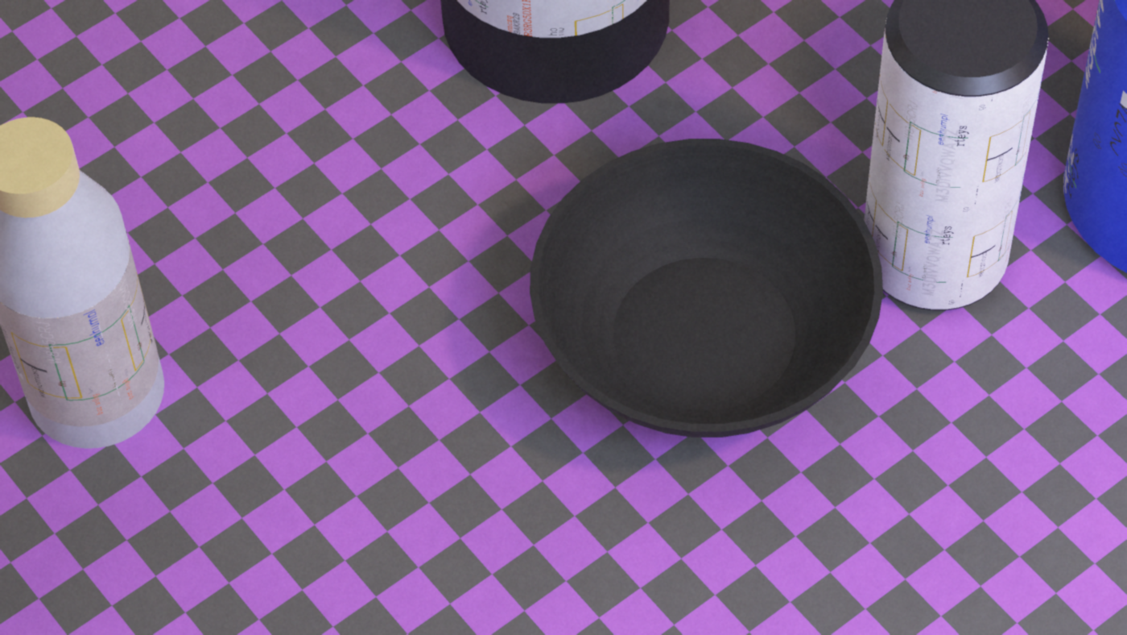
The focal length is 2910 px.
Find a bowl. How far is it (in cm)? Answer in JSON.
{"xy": [706, 287], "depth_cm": 105.0}
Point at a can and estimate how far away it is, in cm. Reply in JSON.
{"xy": [952, 144], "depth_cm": 95.9}
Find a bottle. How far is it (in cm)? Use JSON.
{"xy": [71, 294], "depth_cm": 94.6}
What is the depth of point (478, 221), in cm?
107.3
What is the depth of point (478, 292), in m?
1.056
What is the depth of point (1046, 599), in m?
0.982
